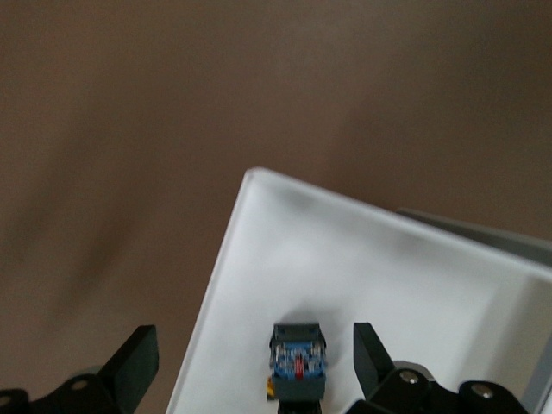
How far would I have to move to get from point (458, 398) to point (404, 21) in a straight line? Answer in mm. 443 millimetres.
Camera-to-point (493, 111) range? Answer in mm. 426 millimetres.
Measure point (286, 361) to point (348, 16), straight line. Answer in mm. 403 millimetres.
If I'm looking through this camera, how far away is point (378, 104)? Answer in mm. 429 millimetres.
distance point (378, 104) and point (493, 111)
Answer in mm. 149 millimetres.
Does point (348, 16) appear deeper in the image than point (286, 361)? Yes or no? Yes.
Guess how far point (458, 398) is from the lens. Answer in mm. 99 millimetres.
